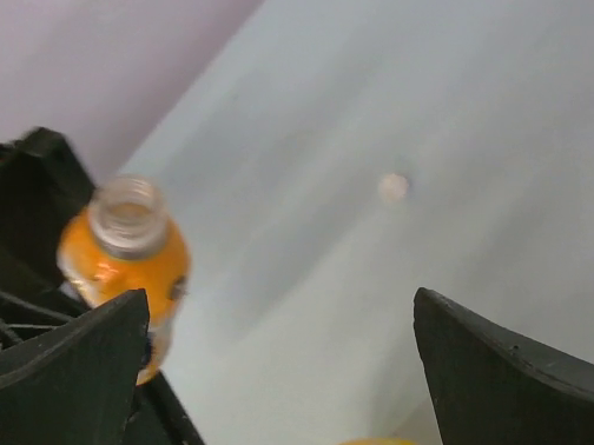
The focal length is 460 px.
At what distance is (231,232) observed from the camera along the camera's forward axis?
23.26 inches

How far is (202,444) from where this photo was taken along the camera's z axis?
0.492 m

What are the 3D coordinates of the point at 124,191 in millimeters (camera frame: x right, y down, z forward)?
(-74, -13, 195)

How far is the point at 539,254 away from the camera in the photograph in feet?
1.359

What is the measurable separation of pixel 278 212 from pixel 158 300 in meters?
0.356

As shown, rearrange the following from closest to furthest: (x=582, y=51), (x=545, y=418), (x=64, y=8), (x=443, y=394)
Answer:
(x=545, y=418), (x=443, y=394), (x=582, y=51), (x=64, y=8)

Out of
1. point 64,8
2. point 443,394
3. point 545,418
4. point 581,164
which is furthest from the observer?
point 64,8

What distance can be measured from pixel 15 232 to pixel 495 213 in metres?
0.400

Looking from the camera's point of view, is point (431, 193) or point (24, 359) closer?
point (24, 359)

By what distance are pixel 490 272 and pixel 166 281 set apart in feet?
1.051

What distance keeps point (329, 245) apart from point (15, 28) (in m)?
0.511

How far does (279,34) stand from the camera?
702mm

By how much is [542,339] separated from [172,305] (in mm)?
317

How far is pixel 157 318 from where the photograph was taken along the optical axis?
22.7 centimetres

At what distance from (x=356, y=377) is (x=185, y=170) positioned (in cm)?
39.6

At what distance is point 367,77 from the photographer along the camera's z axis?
23.28 inches

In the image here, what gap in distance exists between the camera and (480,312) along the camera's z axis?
1.368 ft

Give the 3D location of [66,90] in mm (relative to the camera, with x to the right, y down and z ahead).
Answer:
(-350, -201, 695)

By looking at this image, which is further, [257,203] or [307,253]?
[257,203]

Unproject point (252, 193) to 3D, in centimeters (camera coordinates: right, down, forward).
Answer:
(-5.8, -3.7, 60.1)

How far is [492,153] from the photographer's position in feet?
1.555

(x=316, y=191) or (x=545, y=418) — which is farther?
(x=316, y=191)

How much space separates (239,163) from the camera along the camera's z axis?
0.633m
